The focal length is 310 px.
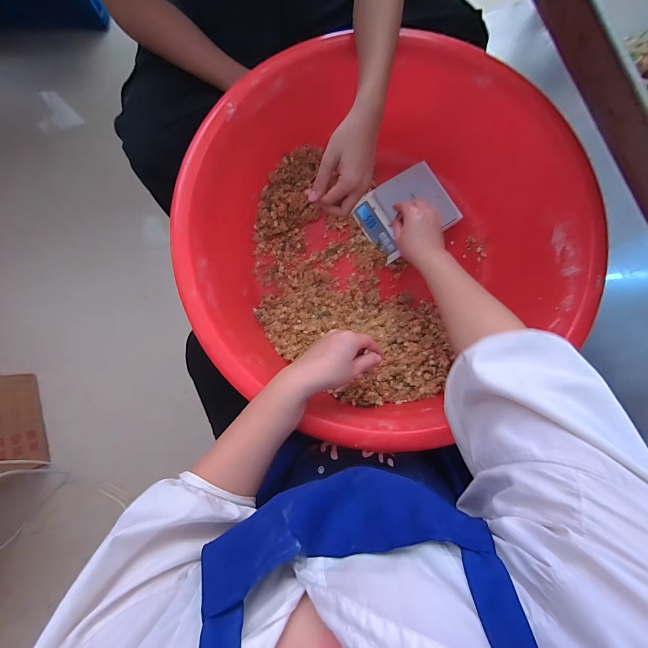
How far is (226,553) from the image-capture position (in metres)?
0.242

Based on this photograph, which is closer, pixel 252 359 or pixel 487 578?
pixel 487 578

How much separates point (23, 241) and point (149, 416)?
0.866 meters

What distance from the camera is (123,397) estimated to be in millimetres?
1096

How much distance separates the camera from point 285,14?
24.57 inches

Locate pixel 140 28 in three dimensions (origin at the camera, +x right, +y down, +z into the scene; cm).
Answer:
(-32.2, -51.7, 53.6)

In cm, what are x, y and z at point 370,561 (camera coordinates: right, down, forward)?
(3.3, 16.7, 21.5)

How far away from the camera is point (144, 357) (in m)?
1.132

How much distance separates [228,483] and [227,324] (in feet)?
0.718

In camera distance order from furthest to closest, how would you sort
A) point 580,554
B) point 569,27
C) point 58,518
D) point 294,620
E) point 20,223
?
point 20,223, point 58,518, point 569,27, point 294,620, point 580,554

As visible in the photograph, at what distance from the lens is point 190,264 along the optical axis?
44.3 centimetres

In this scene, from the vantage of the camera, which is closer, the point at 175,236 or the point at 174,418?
the point at 175,236

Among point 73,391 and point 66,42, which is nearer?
point 73,391

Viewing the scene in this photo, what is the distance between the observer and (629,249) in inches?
38.36

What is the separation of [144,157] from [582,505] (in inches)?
29.83

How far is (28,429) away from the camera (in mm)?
966

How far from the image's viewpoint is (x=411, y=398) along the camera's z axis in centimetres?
50.4

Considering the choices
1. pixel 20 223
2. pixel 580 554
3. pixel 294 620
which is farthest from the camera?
pixel 20 223

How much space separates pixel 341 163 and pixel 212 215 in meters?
0.219

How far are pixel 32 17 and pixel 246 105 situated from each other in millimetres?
1442

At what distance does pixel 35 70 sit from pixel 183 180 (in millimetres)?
1470

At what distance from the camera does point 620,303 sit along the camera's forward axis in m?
1.028

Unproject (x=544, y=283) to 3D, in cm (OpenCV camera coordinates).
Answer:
(36.7, -6.7, 51.0)
